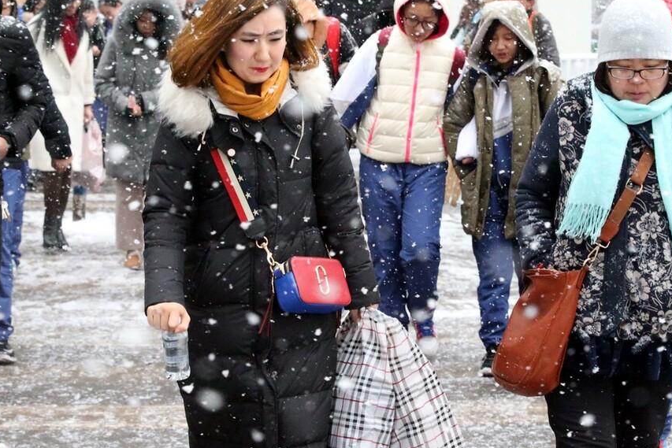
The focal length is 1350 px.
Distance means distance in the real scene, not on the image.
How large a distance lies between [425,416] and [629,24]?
126 cm

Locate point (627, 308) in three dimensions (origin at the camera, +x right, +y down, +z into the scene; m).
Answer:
(0.84, 0.24, 3.90)

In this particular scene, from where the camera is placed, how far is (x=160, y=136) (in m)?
3.79

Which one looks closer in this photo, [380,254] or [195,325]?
[195,325]

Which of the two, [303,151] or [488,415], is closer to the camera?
[303,151]

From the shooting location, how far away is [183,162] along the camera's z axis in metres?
3.75

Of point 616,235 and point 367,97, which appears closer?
point 616,235

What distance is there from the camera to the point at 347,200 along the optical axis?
12.8 ft

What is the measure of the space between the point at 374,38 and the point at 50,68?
4.21m

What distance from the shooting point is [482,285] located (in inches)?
279

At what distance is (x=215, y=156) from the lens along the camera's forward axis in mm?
3735

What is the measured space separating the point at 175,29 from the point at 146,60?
0.31 meters

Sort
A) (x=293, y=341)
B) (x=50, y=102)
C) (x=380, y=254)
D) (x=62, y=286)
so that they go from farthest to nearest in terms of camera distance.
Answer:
(x=62, y=286) > (x=380, y=254) > (x=50, y=102) > (x=293, y=341)

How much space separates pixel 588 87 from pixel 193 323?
4.48ft

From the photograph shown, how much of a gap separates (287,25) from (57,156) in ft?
9.01

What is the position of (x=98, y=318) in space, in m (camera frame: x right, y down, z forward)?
(-1.46, 0.58, 8.32)

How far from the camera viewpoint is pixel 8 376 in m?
6.90

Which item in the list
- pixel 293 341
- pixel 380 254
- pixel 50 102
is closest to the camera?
pixel 293 341

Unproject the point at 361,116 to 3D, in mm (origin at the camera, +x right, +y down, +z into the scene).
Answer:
(134, -572, 7154)

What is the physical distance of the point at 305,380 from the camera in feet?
12.3

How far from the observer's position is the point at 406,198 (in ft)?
23.1

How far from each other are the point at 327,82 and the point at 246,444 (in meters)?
1.07

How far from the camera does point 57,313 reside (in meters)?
8.45
